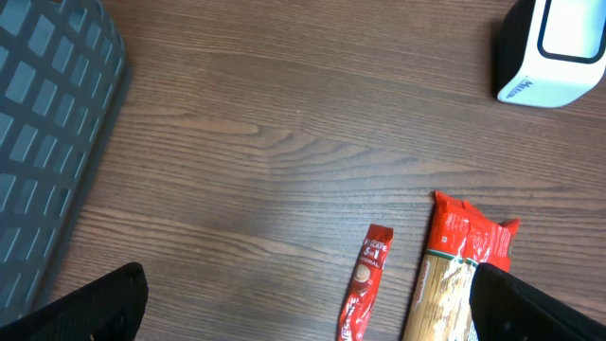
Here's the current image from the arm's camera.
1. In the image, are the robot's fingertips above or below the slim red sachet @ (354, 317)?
The robot's fingertips appear above the slim red sachet @ (354, 317) in the image.
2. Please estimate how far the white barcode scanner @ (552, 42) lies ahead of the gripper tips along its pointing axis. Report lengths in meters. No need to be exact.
The white barcode scanner @ (552, 42) is 0.28 meters ahead.
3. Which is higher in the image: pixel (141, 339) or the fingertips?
The fingertips are higher in the image.
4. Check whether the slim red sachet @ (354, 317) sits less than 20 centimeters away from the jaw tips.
No.
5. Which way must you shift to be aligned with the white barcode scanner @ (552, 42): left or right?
Right, no doubt.
